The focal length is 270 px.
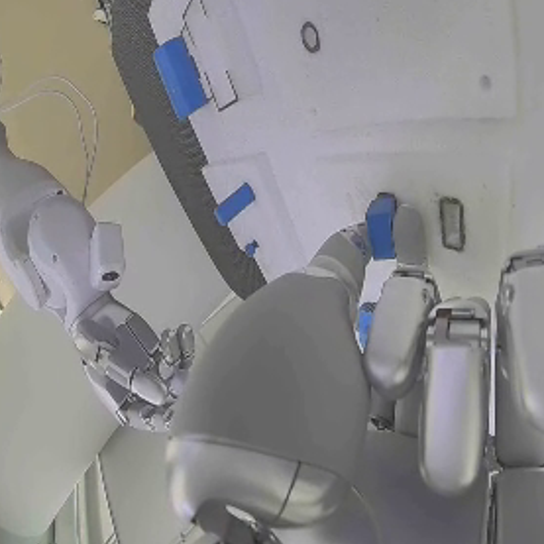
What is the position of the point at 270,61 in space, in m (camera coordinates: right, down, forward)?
(-0.006, -0.101, 0.144)

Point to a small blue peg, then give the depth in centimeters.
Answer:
(383, 226), 11.4 centimeters

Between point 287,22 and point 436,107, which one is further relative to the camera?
point 287,22

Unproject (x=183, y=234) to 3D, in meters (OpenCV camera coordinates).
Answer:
(-0.548, -0.180, 1.624)

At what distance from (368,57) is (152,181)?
5.112ft

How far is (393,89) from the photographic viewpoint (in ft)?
0.290

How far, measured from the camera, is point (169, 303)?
1.686m

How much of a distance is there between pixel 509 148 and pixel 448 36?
3.9 cm

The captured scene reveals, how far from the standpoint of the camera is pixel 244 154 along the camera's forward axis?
0.237 m

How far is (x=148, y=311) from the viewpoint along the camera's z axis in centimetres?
160.6

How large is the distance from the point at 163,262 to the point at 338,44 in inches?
64.68

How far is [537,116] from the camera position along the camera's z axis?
0.051 m

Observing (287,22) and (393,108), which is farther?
(287,22)

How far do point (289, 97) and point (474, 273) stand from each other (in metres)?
0.130

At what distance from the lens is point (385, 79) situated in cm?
8.9

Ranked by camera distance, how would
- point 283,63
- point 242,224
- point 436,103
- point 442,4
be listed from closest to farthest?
point 442,4 < point 436,103 < point 283,63 < point 242,224

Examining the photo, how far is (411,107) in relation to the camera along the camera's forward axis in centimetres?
8.6

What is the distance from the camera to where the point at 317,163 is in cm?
16.1
